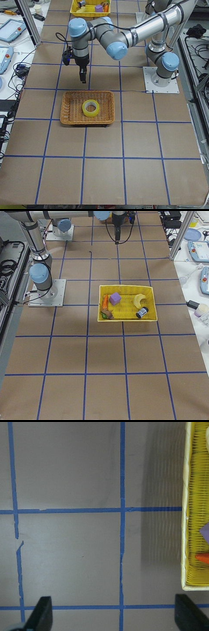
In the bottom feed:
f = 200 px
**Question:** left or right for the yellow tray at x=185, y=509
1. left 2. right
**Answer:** 2.

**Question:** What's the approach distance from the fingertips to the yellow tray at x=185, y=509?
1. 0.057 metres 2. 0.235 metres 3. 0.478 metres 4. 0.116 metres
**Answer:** 2.

